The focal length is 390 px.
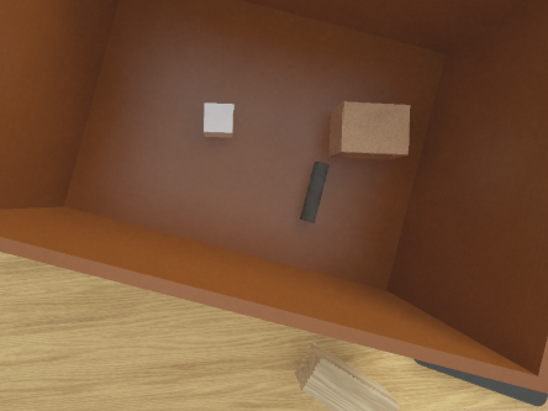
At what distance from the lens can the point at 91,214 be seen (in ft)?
1.38

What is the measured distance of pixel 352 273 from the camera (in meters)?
0.46

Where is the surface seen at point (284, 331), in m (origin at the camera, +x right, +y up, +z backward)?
(0.010, -0.145, -0.456)

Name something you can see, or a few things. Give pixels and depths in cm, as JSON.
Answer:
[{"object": "box", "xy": [369, 131], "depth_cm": 41.1}, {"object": "block", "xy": [346, 390], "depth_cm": 42.2}, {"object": "cylinder", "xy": [314, 191], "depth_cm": 43.8}]

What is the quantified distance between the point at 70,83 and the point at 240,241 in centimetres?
24.4

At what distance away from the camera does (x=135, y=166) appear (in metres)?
0.43

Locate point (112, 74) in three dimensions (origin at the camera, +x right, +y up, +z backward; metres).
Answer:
(-0.186, 0.151, -0.424)

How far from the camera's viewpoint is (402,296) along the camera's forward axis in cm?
42.7

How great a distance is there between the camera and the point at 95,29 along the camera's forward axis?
382 mm

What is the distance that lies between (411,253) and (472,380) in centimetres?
17.3

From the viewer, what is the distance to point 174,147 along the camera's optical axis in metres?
0.43

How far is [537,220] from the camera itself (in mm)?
282

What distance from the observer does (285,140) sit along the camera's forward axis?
450 millimetres

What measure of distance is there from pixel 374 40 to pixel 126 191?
0.34m
